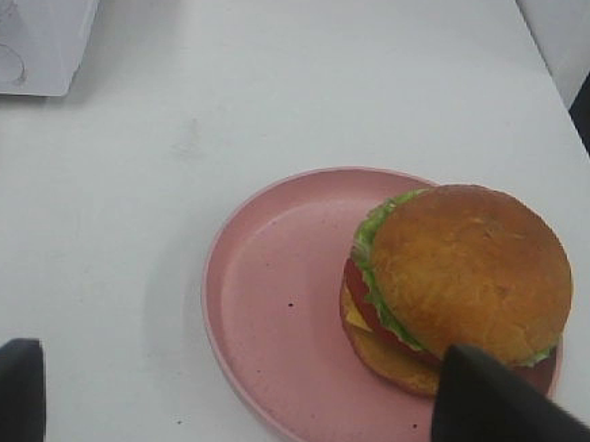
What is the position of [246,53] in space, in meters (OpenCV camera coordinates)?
(-0.041, -0.144, 0.579)

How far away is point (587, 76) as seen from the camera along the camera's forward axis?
0.63 metres

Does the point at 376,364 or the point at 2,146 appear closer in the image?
the point at 376,364

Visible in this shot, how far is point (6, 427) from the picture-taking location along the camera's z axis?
0.315ft

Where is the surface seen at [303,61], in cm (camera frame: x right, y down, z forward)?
(0.7, -13.6, 57.9)

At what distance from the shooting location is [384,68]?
1.909ft

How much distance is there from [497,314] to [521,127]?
0.26 metres

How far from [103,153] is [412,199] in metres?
0.24

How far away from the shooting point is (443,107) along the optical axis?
0.56m

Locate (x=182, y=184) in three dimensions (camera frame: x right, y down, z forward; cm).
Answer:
(-8.0, -2.6, 47.6)

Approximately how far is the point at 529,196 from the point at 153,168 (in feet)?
0.89

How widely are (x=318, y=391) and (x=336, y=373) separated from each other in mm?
15

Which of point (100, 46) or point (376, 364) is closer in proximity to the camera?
point (376, 364)

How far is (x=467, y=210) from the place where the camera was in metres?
0.35

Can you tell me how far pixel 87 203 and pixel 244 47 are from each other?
8.34 inches

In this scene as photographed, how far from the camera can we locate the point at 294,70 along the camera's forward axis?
570mm

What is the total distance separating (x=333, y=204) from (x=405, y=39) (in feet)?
0.72

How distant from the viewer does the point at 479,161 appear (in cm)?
51.9

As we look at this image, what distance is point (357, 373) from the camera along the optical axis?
0.39 meters

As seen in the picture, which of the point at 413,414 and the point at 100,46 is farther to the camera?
the point at 100,46

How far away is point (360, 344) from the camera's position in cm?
37.8
